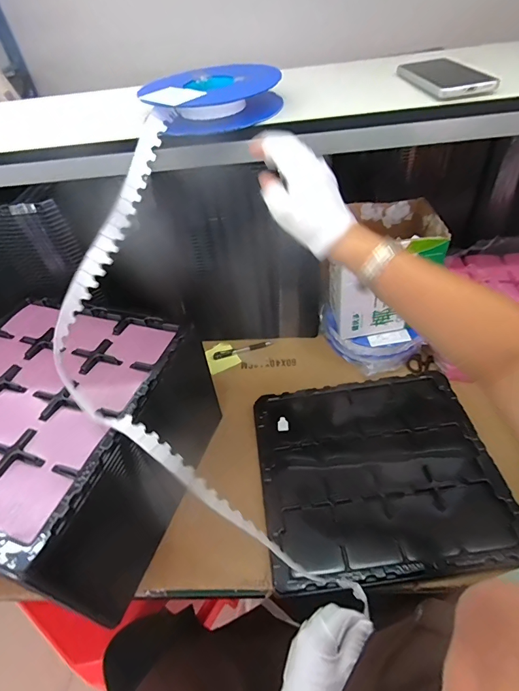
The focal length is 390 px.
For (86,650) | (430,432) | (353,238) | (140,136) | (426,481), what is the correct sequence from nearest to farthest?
(353,238) < (140,136) < (426,481) < (430,432) < (86,650)

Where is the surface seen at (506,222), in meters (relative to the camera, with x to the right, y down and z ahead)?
(0.670, -0.334, 1.061)

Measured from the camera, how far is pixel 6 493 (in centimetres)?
44.9

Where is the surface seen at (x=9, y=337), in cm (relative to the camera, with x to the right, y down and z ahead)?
(-40.2, -1.2, 62.9)

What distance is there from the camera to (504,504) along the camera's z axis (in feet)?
1.91

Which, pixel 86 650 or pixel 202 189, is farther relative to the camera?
pixel 86 650

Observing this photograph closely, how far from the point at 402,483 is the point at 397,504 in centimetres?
3.4

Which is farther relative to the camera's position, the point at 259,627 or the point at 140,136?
the point at 259,627

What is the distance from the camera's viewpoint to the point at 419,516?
594 millimetres

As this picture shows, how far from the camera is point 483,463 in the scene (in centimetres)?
63.0

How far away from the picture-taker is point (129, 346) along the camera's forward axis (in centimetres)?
59.4

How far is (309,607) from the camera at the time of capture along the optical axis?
2.043ft

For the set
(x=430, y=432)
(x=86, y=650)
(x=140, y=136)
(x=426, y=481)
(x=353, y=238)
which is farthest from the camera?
(x=86, y=650)

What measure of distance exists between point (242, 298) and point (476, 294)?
54.2cm

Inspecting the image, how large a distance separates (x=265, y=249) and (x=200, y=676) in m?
0.69

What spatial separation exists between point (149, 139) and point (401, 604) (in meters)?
0.74

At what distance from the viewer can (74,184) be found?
61.9 cm

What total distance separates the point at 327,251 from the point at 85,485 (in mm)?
371

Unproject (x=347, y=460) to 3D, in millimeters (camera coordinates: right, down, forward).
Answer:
(150, 197, 667)

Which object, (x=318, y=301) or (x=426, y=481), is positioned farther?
(x=318, y=301)

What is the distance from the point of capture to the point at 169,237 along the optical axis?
73.8 centimetres

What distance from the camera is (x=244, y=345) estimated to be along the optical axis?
2.968 ft

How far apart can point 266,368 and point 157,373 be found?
35.5 centimetres
